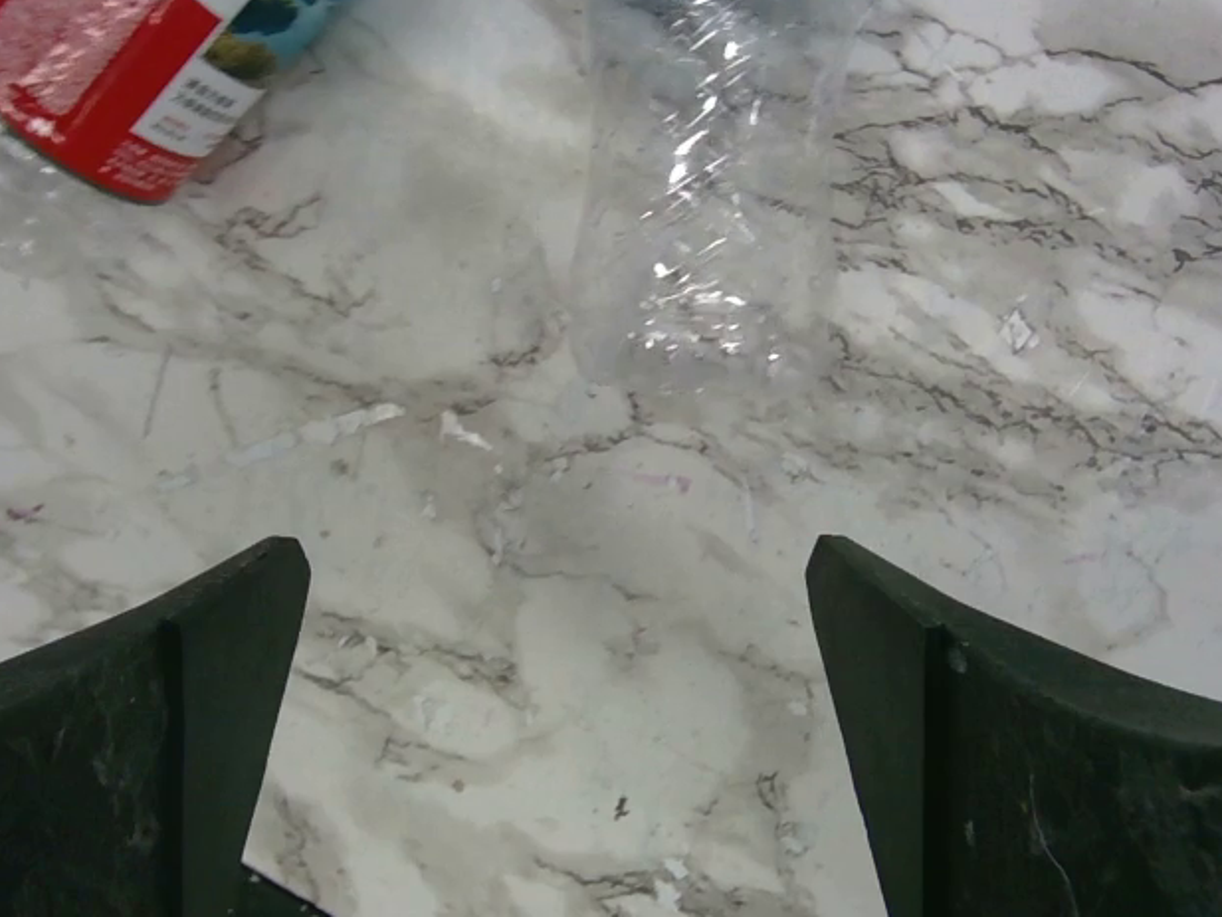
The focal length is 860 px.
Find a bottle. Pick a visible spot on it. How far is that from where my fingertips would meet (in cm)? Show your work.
Where the fingertips would meet: pixel (551, 553), depth ≈ 14.9 cm
Bottle: pixel (721, 40), depth ≈ 22.7 cm
Forward = object depth - fingertip depth = 22.7 - 14.9 = 7.8 cm
Right of the fingertips ≈ 4.2 cm
Down from the fingertips ≈ -12.6 cm
Total distance = √(forward² + right² + down²) = √(7.8² + 4.2² + (-12.6)²) = 15.4 cm
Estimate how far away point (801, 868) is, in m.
0.265
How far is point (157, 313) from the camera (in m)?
0.266
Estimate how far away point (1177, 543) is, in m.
0.232
